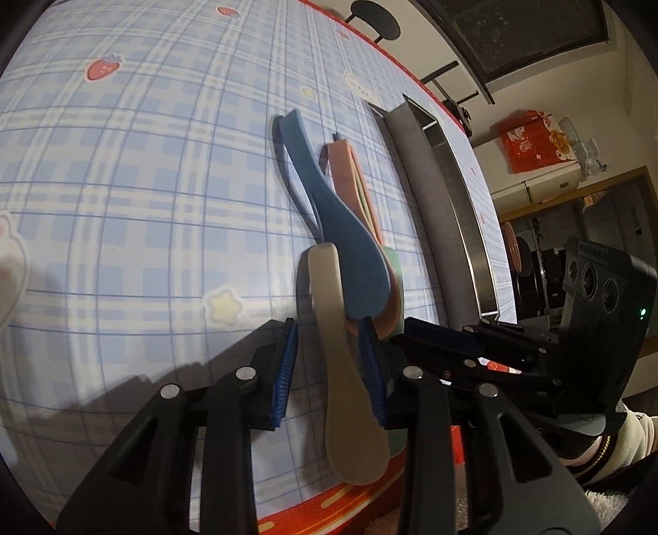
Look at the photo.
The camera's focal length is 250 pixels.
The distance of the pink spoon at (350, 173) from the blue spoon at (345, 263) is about 6.3 centimetres.
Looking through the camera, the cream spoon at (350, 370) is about 12.5 centimetres away.
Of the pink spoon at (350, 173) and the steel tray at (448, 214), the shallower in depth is the pink spoon.
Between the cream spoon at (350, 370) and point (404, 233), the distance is 14.4 centimetres.
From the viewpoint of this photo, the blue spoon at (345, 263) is 14.5 centimetres away.
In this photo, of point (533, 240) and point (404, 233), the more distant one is point (533, 240).
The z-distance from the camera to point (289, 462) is 10.7 centimetres.
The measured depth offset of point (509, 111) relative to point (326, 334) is 121.8 centimetres.
